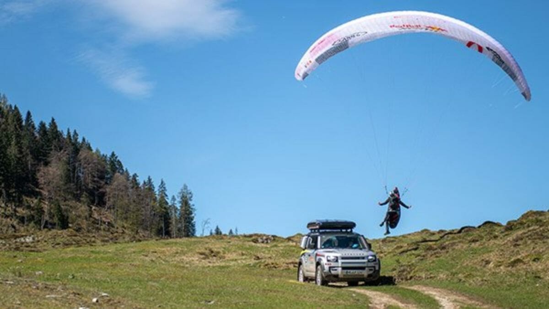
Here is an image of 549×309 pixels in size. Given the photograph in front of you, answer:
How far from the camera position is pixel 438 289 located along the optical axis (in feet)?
99.5

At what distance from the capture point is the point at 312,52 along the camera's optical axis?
39500 millimetres

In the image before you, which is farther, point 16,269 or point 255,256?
point 255,256

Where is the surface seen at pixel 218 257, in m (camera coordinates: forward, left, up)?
(59.66, 4.79, -8.85)

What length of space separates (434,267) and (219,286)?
15204 mm

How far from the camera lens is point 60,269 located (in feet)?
133

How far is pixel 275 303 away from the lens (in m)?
23.7

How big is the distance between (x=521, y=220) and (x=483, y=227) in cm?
322

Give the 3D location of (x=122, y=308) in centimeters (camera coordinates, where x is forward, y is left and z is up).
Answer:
(1936, 425, -432)

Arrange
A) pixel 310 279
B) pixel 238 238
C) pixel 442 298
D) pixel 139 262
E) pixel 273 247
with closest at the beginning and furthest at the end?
pixel 442 298, pixel 310 279, pixel 139 262, pixel 273 247, pixel 238 238

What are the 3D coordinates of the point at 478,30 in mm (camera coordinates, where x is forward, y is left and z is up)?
(34312, -10119, 6130)

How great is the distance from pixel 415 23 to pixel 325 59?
6.10m

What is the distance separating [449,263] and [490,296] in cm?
1181

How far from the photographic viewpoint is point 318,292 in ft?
89.1

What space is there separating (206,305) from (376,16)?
1979 cm

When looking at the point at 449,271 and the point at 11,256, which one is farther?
the point at 11,256

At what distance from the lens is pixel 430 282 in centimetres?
3394

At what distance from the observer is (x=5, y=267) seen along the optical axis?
42.3 metres

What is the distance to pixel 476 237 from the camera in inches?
1833

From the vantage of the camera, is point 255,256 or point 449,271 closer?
point 449,271

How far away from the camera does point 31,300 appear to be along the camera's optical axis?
60.7ft

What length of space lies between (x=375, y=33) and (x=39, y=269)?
2298 centimetres

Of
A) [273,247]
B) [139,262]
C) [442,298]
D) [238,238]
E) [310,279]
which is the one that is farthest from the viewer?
[238,238]
